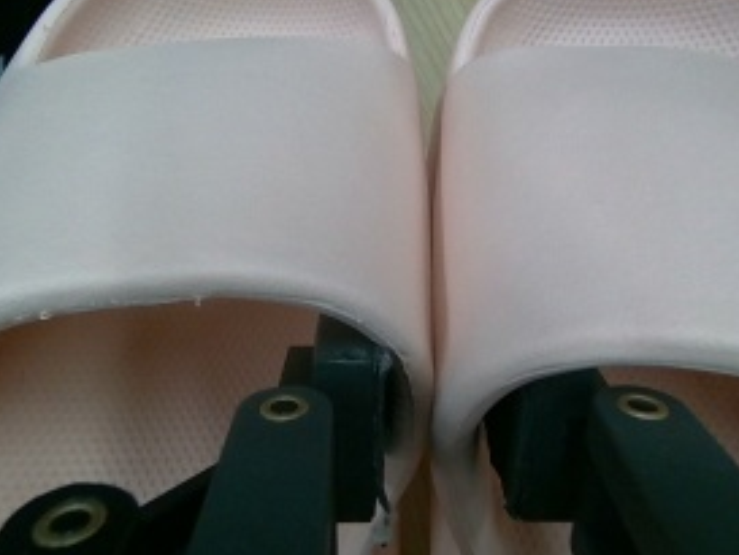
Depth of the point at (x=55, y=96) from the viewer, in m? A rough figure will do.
0.12 metres.
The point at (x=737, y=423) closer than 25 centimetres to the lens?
yes
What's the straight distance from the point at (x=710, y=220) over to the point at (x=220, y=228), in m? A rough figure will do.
Close to 0.08 metres.
